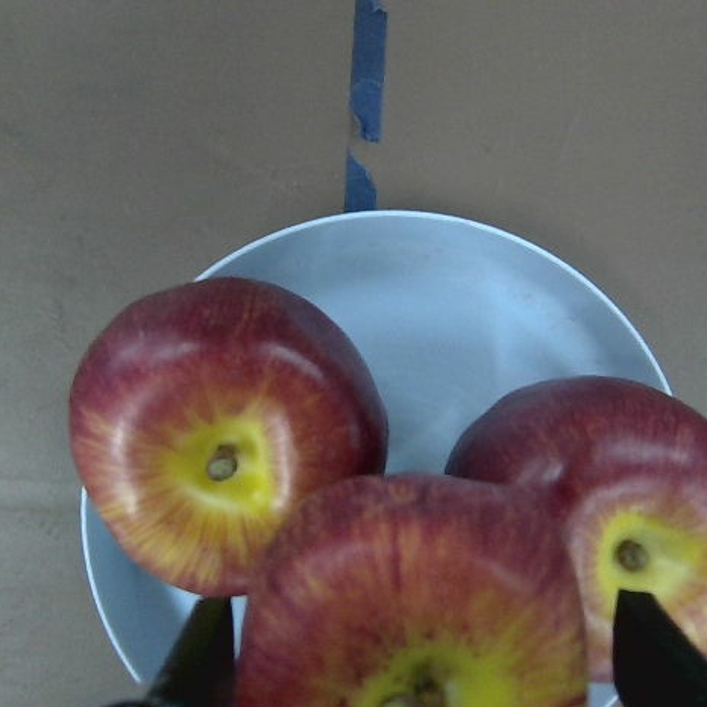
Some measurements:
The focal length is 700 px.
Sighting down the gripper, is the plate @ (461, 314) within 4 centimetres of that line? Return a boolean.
False
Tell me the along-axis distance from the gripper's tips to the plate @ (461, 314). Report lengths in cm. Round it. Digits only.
6
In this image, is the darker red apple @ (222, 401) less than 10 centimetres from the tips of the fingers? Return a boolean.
True
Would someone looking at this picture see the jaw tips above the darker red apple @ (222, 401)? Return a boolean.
False
